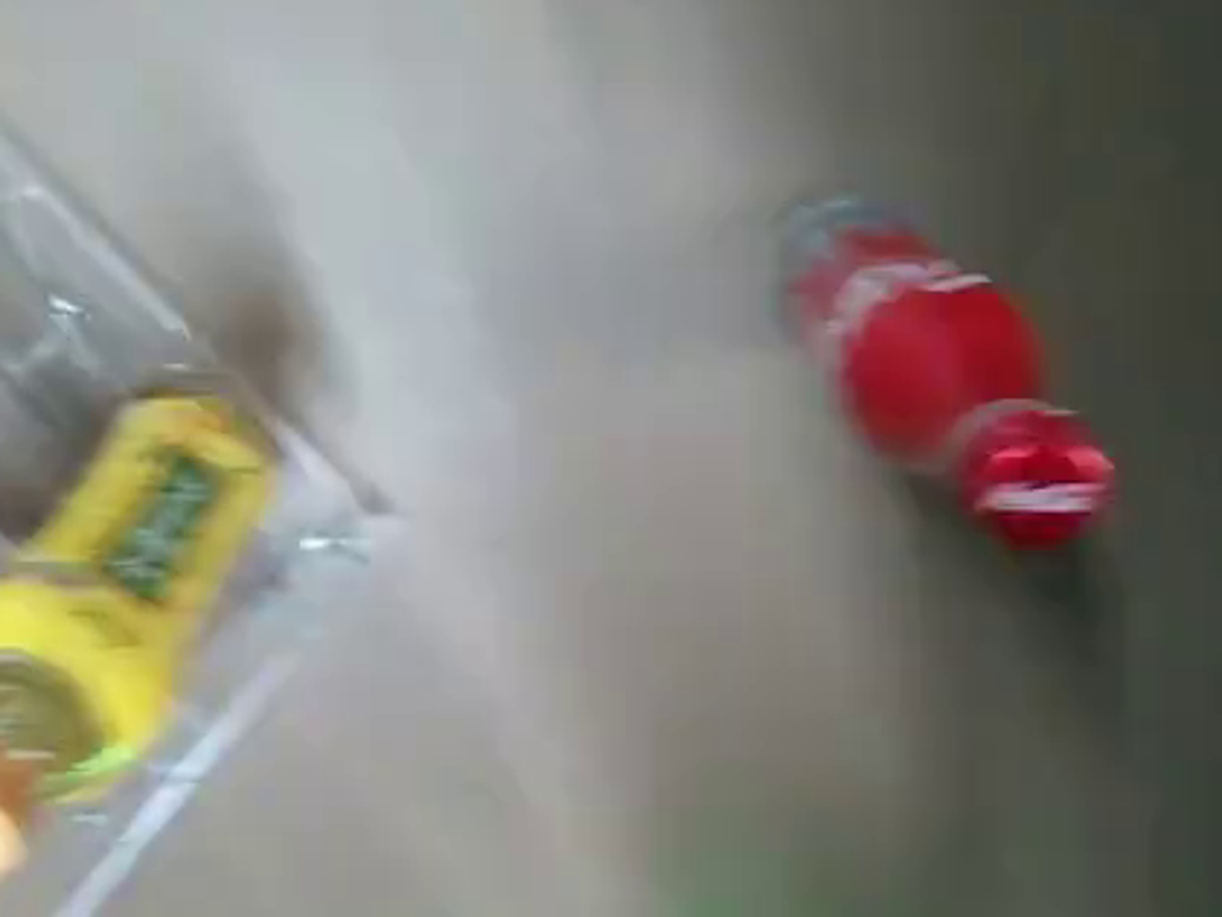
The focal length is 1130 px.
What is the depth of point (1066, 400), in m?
0.41
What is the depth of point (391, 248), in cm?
39.9
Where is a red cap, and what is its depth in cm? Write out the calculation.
Position in the image: (1034, 473)
Endpoints: (992, 425), (1077, 528)
Size in pixels = √((1077 − 992)² + (528 − 425)²) = 134 px
Physical size ≈ 2.7 cm
Depth = focal length × physical size / size in pixels = 1130 × 2.7 / 134 = 22.8 cm
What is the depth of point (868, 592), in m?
0.46
